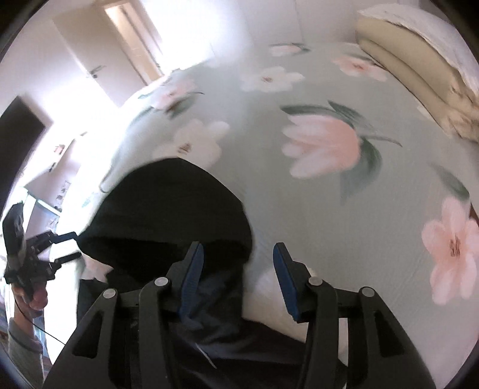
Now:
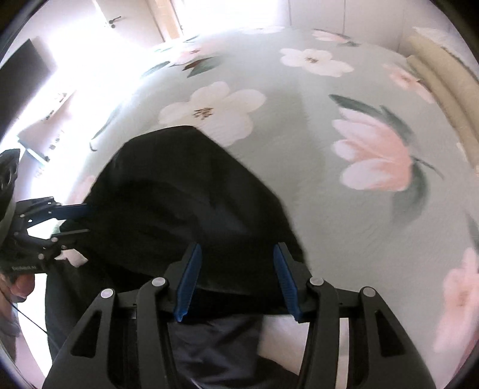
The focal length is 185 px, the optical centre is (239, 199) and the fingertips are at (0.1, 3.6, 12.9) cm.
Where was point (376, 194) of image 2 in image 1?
[324, 178]
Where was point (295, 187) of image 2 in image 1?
[255, 189]
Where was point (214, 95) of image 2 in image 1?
[191, 132]
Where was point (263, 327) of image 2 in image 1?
[246, 293]
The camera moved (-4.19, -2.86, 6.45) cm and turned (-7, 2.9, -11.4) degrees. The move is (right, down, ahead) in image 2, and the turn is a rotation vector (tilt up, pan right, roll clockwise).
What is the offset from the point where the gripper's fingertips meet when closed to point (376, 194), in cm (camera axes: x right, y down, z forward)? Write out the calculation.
In image 1: (324, 178)
Lens distortion: too large to triangulate
Depth by eye ≈ 16.2 cm
Right of the camera ≈ 15.0 cm
Down from the camera ≈ -0.5 cm
Offset = (right, down, depth) - fingertips = (15.0, -0.5, 16.2) - (0.1, 3.6, 12.9) = (14.9, -4.1, 3.3) cm
Between the fingers? no
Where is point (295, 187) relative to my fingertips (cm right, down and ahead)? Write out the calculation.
In image 1: (255, 189)
Lens distortion: small
Without the rotation = (255, 189) rotated by (7, -2.9, 11.4) degrees = (250, 169)
Parallax in x = 250 - 295 = -45 px
Pixels from centre = 250 - 239 = 11 px
Depth = (focal length * move right - pixels from centre * move ahead) / parallax = (185 * (-4.19) - 11 * 6.45) / (-45) = (-775.15 - 70.95) / (-45) = -846.1 / (-45) = 18.8 cm
Right of the camera = (x - centre x) * depth / focal length = (295 - 239) * 18.8 / 185 = 5.7 cm
Down from the camera = (y - centre y) * depth / focal length = (187 - 199) * 18.8 / 185 = -1.2 cm
Offset = (right, down, depth) - fingertips = (5.7, -1.2, 18.8) - (0.1, 3.6, 12.9) = (5.6, -4.8, 5.9) cm
Between the fingers? no
